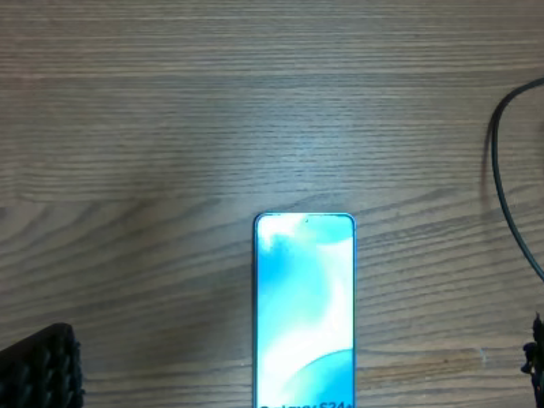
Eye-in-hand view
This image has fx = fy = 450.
fingers to the phone at column 304, row 240 how far
A: 40.3 centimeters B: 23.4 centimeters C: 13.5 centimeters
B
